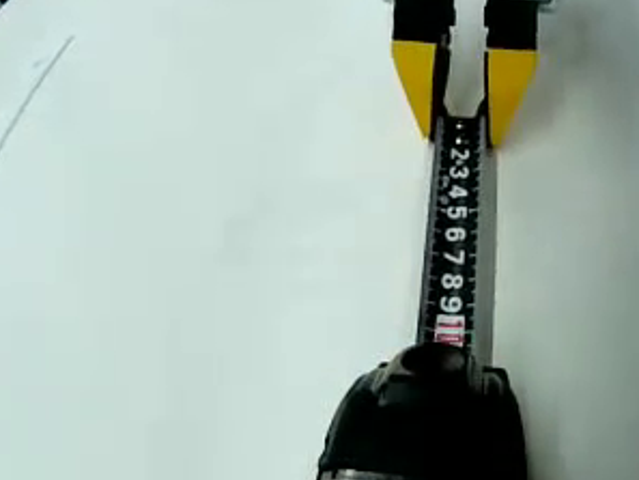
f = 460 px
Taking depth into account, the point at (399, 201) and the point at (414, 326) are 6 centimeters apart.
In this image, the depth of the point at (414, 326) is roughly 18 centimeters.
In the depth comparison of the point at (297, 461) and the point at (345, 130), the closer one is the point at (297, 461).
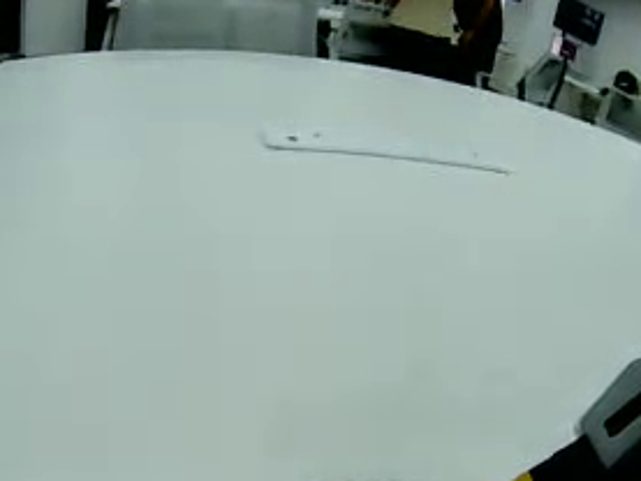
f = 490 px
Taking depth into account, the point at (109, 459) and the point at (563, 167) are 66 centimeters apart.
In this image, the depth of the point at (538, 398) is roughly 23 centimeters.
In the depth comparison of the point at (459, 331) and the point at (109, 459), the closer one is the point at (109, 459).
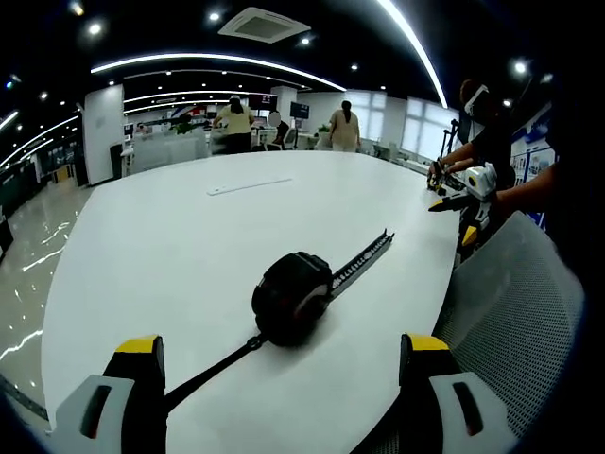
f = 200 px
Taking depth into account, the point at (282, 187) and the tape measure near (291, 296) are 48 centimeters apart.
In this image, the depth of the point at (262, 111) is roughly 520 centimeters.
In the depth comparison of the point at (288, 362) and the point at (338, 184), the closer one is the point at (288, 362).
